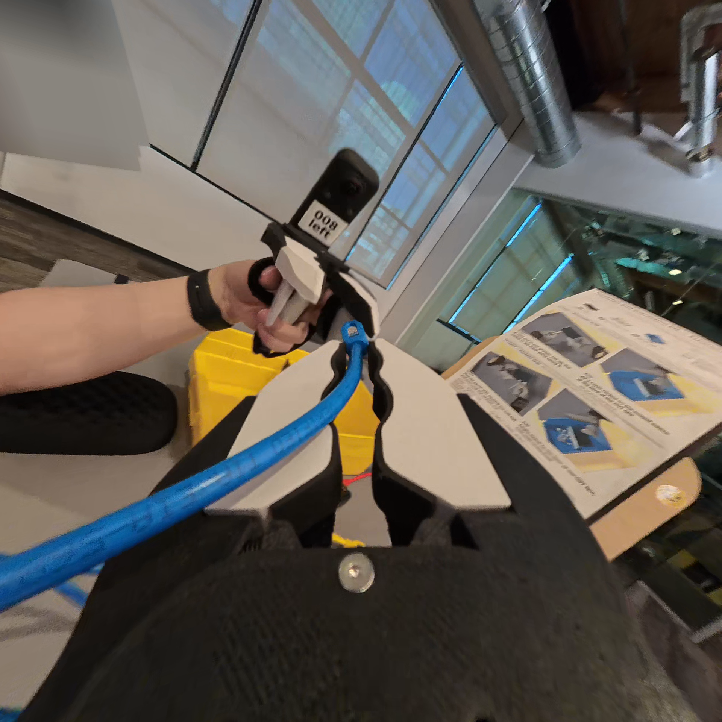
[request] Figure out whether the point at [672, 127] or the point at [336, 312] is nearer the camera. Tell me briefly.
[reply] The point at [336, 312].
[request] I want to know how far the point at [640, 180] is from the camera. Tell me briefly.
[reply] Roughly 2.42 m.
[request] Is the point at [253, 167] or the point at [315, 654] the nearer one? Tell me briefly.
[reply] It's the point at [315, 654].
